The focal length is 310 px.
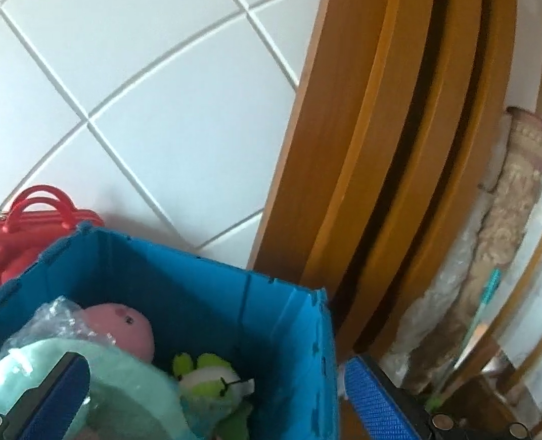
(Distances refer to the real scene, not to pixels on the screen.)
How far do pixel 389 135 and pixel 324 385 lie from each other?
1.551ft

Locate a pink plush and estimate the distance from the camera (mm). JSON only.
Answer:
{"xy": [124, 323], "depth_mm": 416}

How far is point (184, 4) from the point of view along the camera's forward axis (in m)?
0.53

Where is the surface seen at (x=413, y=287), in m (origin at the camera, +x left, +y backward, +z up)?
(-0.386, -0.761, -0.164)

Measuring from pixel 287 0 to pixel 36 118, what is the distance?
62.3cm

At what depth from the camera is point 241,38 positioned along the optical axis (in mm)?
587

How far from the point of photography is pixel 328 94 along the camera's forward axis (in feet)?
1.84

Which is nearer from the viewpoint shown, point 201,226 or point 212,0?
point 212,0

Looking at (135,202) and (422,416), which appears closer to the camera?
(422,416)

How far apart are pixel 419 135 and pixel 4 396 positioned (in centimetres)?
76.8

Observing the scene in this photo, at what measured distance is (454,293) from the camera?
2.621ft

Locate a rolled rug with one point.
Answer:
(512, 202)

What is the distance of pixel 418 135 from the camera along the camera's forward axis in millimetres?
600

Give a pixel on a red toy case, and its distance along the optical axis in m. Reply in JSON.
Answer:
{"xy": [32, 233], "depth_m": 0.486}

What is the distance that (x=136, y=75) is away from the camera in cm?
57.2

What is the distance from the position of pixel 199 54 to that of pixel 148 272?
0.46m

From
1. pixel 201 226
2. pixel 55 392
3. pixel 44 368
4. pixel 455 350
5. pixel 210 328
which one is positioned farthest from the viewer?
pixel 455 350

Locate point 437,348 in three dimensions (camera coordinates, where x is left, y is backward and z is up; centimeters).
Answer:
(-57.9, -88.3, -39.9)

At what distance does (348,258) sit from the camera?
67.6 cm

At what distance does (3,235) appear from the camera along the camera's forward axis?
0.45 meters
